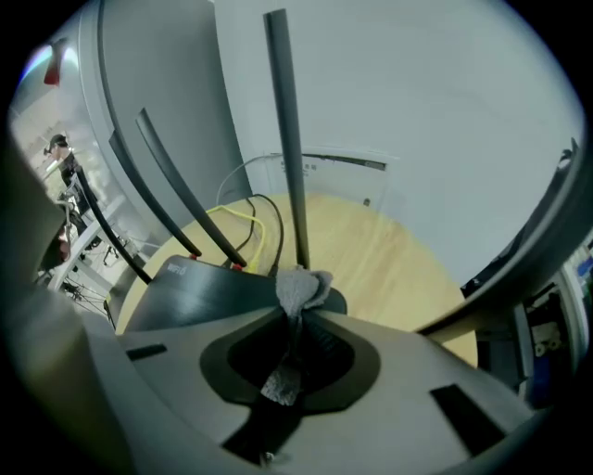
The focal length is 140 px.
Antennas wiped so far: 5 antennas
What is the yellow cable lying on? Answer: The yellow cable is lying on the round wooden table.
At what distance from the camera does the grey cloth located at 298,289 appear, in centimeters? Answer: Maybe 10.0 centimetres.
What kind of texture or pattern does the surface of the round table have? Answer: Light wood grain
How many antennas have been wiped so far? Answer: So far, 5 antennas have been wiped.
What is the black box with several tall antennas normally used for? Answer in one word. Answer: Networking
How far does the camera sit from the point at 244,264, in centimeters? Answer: The point at 244,264 sits about 16.7 centimetres away.
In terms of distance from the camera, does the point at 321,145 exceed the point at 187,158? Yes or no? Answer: No.
